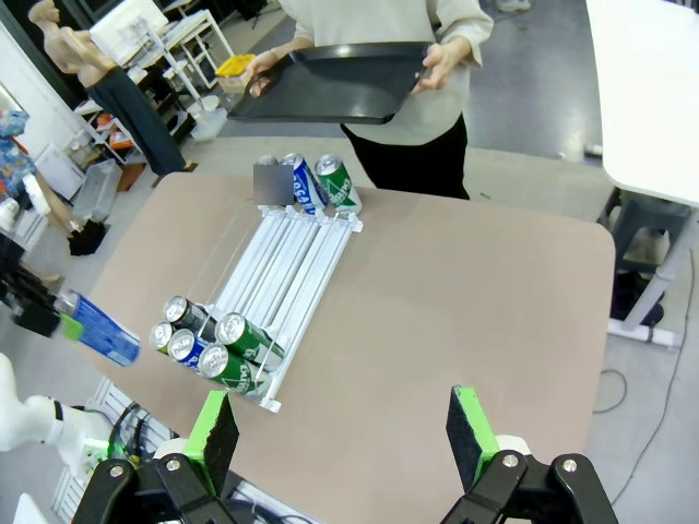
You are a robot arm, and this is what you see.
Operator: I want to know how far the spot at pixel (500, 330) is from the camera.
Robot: 56.6 cm
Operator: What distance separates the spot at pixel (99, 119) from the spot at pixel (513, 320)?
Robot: 378.3 cm
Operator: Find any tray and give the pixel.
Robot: (329, 88)
